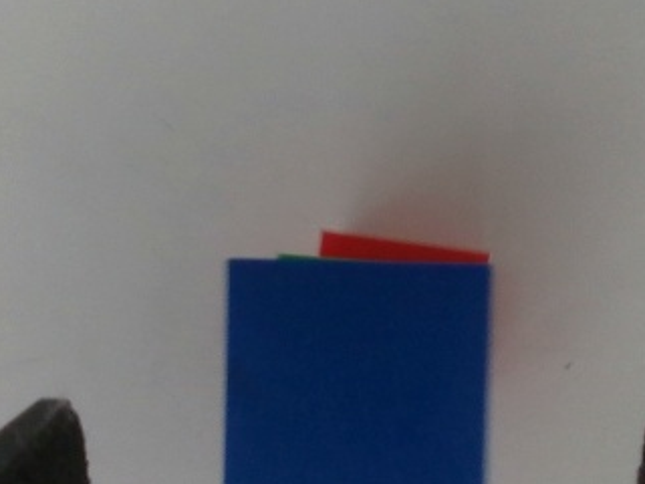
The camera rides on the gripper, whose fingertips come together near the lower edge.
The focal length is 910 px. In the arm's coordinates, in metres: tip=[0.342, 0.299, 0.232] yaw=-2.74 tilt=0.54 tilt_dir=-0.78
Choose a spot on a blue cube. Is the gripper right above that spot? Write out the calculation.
Blue cube: at (359, 392)
Going straight down, the gripper lands at: (417, 426)
Gap right in the image ~ -0.010 m
Gap up in the image ~ 0.007 m
Image right, in the arm's axes = (cos(yaw), sin(yaw)) = (cos(-2.74), sin(-2.74)) = (-0.920, -0.391)
Image up, in the arm's axes = (-sin(yaw), cos(yaw)) = (0.391, -0.920)
Move = gap right * image right + gap up * image up = -0.010 * (-0.920, -0.391) + 0.007 * (0.391, -0.920) = (0.012, -0.003) m
Goal = tip + move = (0.342, 0.299) + (0.012, -0.003) = (0.354, 0.296) m
Distance to move = sqrt(0.012**2 + (-0.003)**2) = 0.012 m
Lined up (within 0.02 m)? 0.012 < 0.02, so yes
